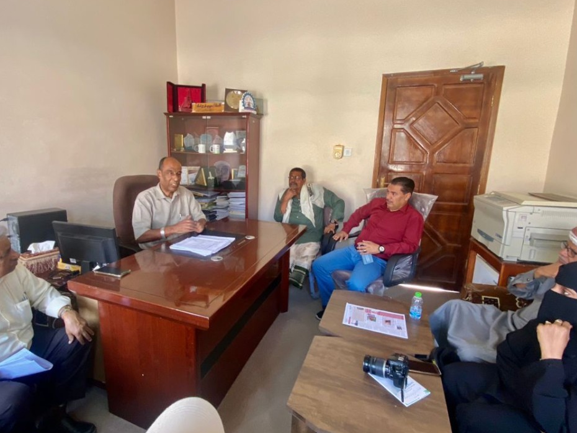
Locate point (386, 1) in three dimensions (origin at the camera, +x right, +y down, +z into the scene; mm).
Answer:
(917, -2042, 2935)

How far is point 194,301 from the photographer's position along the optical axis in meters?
1.16

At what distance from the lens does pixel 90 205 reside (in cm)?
258

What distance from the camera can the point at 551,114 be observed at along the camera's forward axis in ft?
9.23

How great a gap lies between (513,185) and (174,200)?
3.03m

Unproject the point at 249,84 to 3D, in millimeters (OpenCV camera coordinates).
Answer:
(-456, -1501, 3399)

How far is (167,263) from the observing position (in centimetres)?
151

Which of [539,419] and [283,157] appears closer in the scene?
[539,419]

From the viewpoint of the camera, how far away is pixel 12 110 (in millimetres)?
1900

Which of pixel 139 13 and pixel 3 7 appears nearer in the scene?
pixel 3 7

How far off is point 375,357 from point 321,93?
2698mm

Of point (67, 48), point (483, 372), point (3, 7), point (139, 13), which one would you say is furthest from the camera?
point (139, 13)

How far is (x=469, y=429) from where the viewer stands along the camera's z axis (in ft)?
3.91

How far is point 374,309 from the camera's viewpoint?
70.6 inches

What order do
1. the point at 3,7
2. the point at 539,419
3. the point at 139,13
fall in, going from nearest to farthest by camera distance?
the point at 539,419 < the point at 3,7 < the point at 139,13

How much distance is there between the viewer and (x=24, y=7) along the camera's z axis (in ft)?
6.26

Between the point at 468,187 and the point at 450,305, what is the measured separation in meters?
1.70

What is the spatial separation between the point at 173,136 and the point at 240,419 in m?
2.93

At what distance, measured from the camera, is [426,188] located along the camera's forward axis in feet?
10.4

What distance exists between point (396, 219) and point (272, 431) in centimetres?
167

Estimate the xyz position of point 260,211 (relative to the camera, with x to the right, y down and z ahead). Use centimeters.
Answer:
(-36, -6, 369)

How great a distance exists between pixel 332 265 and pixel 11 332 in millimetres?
2073
